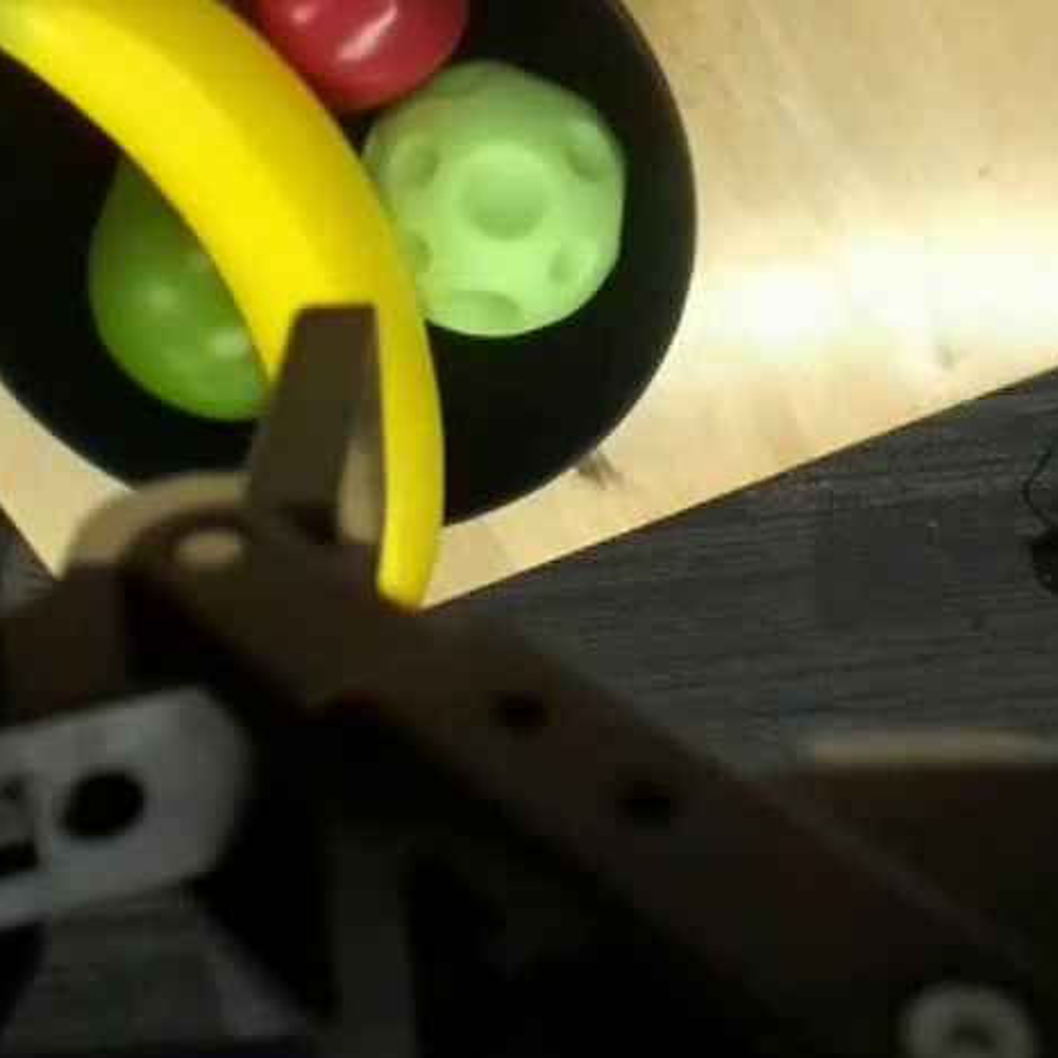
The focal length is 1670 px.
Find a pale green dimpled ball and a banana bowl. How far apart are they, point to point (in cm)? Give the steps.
Pale green dimpled ball: at (491, 157), depth ≈ 36.6 cm
Banana bowl: at (541, 391), depth ≈ 41.3 cm
Offset across the image ≈ 5.4 cm
Depth offset = 41.3 − 36.6 = 4.7 cm
Straight-line distance = √(offset across the image² + depth offset²) = √(5.4² + 4.7²) = 7.2 cm
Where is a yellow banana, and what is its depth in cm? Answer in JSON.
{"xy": [128, 39], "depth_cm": 32.1}
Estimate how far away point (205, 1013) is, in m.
1.876
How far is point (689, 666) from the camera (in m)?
1.633
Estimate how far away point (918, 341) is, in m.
0.459
